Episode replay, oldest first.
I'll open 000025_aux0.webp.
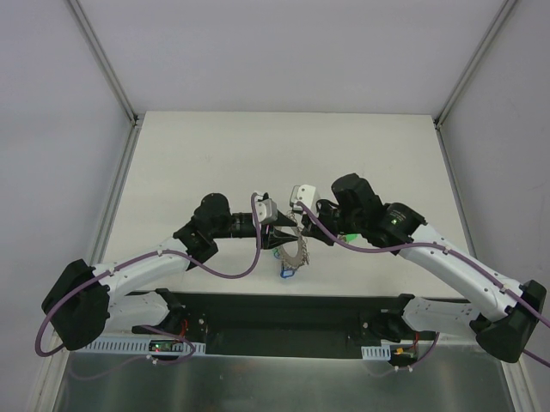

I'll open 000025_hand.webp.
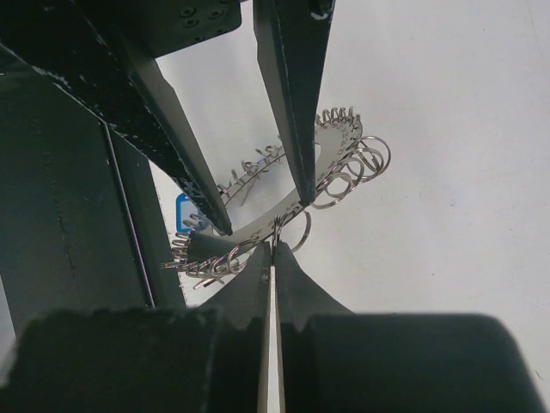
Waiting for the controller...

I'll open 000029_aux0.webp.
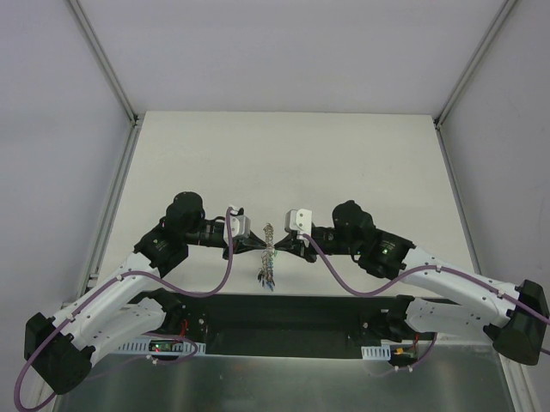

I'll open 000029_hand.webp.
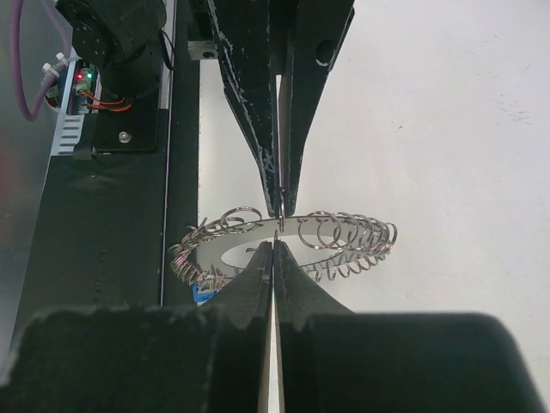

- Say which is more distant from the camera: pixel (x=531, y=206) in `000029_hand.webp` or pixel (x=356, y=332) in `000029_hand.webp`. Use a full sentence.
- Seen from the camera, of pixel (x=531, y=206) in `000029_hand.webp` and pixel (x=356, y=332) in `000029_hand.webp` the further one is pixel (x=531, y=206) in `000029_hand.webp`.
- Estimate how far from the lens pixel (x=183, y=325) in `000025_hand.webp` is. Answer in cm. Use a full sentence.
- Along the camera's viewing axis, pixel (x=183, y=325) in `000025_hand.webp` is 3.3 centimeters out.
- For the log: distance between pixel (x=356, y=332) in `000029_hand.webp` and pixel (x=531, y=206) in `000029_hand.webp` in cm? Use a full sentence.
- distance from pixel (x=356, y=332) in `000029_hand.webp` to pixel (x=531, y=206) in `000029_hand.webp` is roughly 51.8 centimeters
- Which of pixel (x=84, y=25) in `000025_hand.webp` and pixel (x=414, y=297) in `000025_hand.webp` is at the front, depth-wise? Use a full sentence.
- Looking at pixel (x=84, y=25) in `000025_hand.webp` and pixel (x=414, y=297) in `000025_hand.webp`, the camera sits closer to pixel (x=84, y=25) in `000025_hand.webp`.
